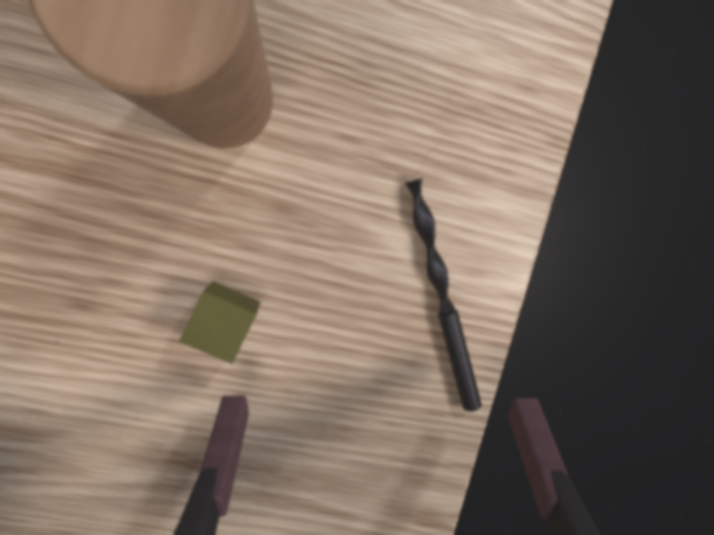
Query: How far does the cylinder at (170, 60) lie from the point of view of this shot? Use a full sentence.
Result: The camera is separated from the cylinder at (170, 60) by 6.8 centimeters.
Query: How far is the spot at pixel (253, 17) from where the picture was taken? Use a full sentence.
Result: The depth of the spot at pixel (253, 17) is 7.5 centimeters.
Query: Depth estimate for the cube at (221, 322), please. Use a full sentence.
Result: The camera sees the cube at (221, 322) at a depth of 13.6 centimeters.
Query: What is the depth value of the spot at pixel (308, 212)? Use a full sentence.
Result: The spot at pixel (308, 212) appears at a camera distance of 15.1 centimeters.
